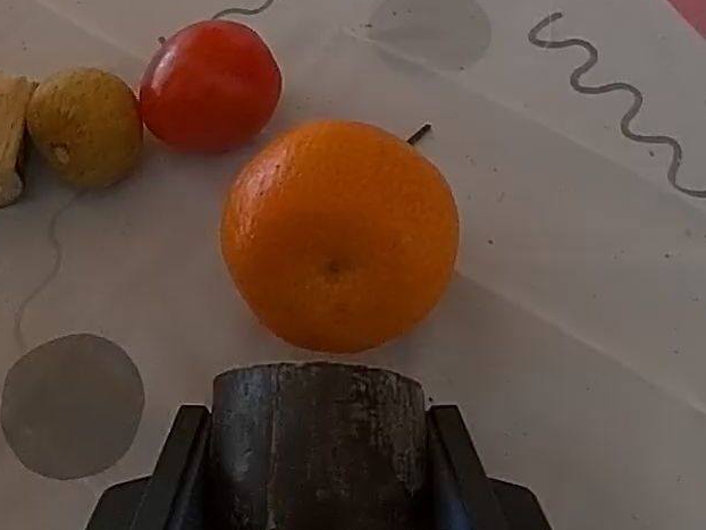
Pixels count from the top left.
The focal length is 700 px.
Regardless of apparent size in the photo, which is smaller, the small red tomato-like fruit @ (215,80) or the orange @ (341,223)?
the small red tomato-like fruit
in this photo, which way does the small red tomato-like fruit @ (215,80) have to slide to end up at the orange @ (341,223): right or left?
right
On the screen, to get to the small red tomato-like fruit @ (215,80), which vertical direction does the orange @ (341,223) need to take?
up
